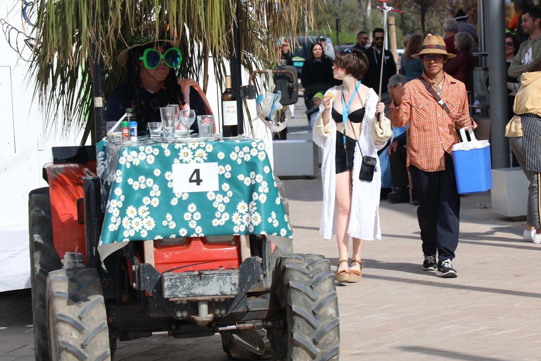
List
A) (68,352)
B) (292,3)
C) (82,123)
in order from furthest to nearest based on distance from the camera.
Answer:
(82,123) → (292,3) → (68,352)

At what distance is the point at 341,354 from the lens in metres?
7.24

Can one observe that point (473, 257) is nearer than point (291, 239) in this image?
No

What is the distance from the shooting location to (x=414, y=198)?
1467 cm

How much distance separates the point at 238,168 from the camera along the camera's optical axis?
227 inches

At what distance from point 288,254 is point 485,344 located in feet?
6.21

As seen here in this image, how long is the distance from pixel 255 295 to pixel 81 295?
40.0 inches

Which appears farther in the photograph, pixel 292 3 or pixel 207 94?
pixel 207 94

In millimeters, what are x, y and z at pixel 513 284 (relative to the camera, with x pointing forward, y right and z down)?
(9310, 2042, 873)

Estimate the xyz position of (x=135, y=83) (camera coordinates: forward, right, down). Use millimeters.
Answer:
(7296, -888, -641)

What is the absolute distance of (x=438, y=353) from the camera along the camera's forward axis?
713 centimetres

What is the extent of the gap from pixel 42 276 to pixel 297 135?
1392cm

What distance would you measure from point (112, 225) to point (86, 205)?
0.55m

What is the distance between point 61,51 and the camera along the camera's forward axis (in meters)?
6.64

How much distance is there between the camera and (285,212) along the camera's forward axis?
6031 mm

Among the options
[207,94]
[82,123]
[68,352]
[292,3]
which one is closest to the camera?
[68,352]

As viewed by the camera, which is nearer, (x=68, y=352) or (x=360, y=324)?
(x=68, y=352)

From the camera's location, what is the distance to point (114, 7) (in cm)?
631

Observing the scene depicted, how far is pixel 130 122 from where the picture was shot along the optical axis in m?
6.33

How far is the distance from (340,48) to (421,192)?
22.7m

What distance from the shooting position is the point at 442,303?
8729 mm

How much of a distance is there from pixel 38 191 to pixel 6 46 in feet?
6.10

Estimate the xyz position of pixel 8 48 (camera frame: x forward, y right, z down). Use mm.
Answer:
(9034, -2138, -1074)
